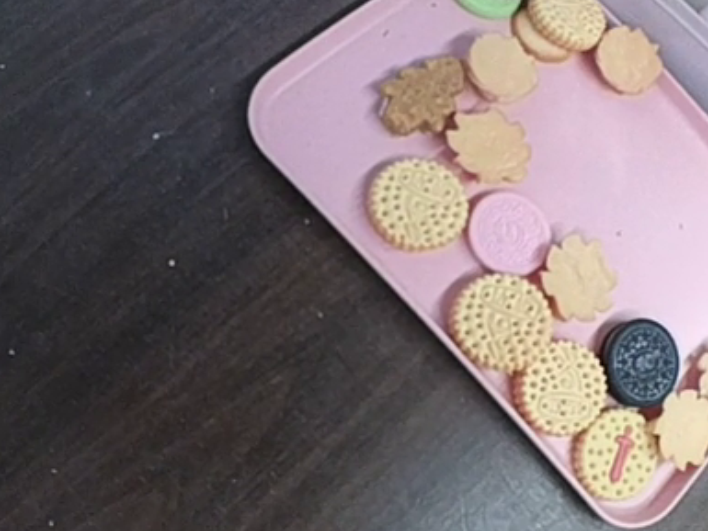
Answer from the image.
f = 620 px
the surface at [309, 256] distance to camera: 29.7 centimeters
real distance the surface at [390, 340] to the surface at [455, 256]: 5.2 centimeters
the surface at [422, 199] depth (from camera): 29.6 centimeters
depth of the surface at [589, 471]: 27.7 centimeters
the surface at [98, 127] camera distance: 30.1 centimeters
